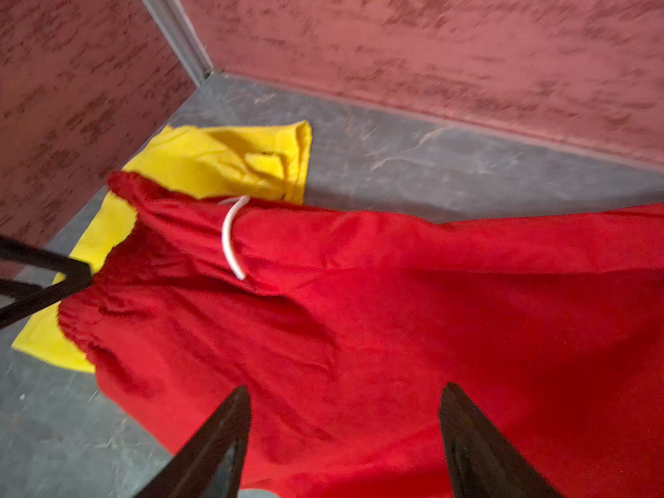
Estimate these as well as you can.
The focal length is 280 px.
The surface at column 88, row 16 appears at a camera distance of 41.0 centimetres.
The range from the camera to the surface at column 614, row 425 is 18.2 centimetres.
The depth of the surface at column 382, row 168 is 34.6 centimetres.
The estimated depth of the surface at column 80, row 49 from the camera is 41.5 centimetres.
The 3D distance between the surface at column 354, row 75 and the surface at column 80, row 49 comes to 40.3 centimetres.
